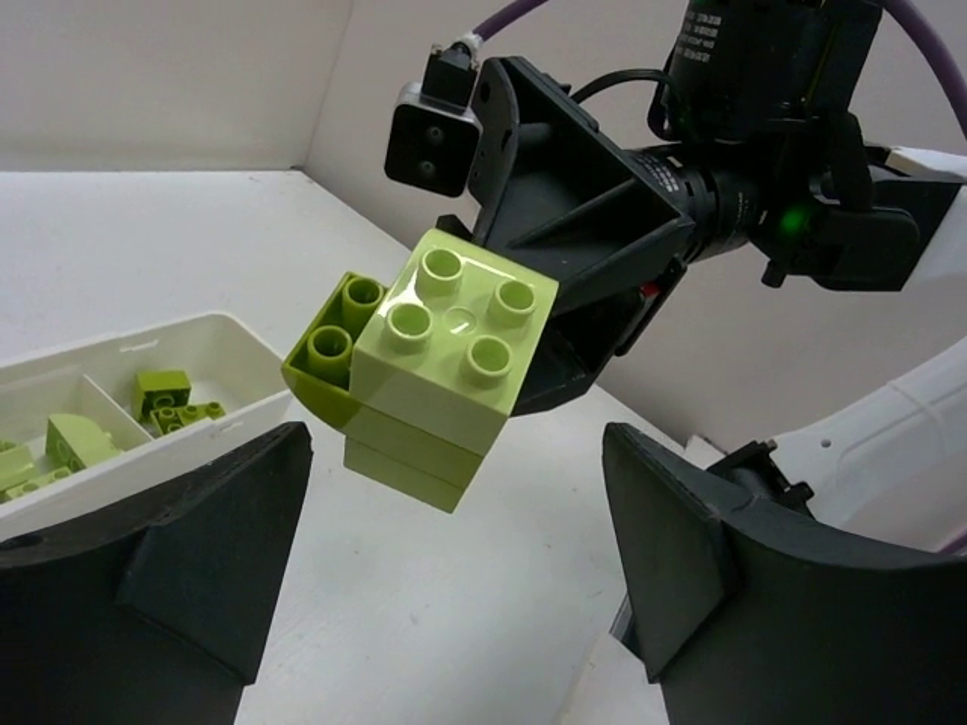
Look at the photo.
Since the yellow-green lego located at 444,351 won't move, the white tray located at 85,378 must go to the right in the image to meet it.
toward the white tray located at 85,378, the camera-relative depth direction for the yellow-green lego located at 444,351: farther
